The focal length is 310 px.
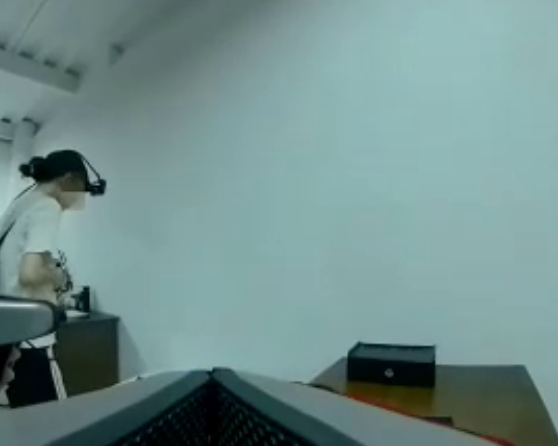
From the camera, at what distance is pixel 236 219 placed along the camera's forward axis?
4.579 ft

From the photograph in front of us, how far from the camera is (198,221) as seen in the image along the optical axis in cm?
150.8

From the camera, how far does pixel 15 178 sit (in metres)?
3.020

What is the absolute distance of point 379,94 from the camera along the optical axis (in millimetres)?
1117

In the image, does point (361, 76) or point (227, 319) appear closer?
point (361, 76)

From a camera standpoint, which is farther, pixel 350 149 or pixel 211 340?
pixel 211 340

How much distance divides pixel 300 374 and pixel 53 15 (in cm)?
278.1

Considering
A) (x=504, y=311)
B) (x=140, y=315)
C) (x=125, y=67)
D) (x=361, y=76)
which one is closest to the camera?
(x=504, y=311)

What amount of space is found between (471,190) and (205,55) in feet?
4.739

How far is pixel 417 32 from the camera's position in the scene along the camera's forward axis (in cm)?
105.3

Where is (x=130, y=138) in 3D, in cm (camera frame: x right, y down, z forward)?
(-96.9, -57.0, 188.7)

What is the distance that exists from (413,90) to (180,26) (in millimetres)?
1487

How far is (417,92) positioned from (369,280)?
26.38 inches

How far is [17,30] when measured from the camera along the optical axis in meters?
1.706

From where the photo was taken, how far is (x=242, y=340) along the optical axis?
1.324 m

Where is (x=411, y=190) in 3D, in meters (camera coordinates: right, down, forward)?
(0.443, -0.107, 1.045)

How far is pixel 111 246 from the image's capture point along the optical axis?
74.75 inches

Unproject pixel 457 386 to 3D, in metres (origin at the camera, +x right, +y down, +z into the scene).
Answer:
(0.480, 0.419, 0.746)

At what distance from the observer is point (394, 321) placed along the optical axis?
3.383 feet

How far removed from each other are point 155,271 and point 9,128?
344.4 cm

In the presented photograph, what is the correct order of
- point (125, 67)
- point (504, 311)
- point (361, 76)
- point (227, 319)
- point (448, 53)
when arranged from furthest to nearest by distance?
point (125, 67), point (227, 319), point (361, 76), point (448, 53), point (504, 311)

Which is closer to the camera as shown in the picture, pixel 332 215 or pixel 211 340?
pixel 332 215

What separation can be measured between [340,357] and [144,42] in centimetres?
226.9
